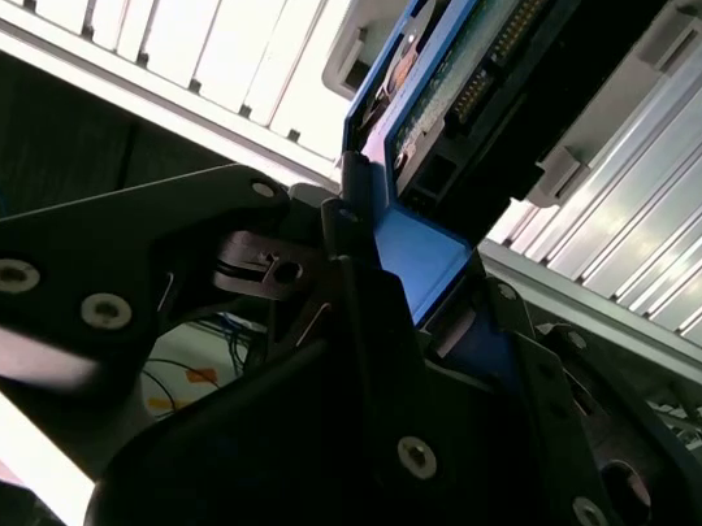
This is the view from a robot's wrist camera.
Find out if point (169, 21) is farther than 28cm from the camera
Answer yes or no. yes
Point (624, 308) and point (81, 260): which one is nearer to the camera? point (81, 260)
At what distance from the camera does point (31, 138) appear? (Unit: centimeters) 129.5cm
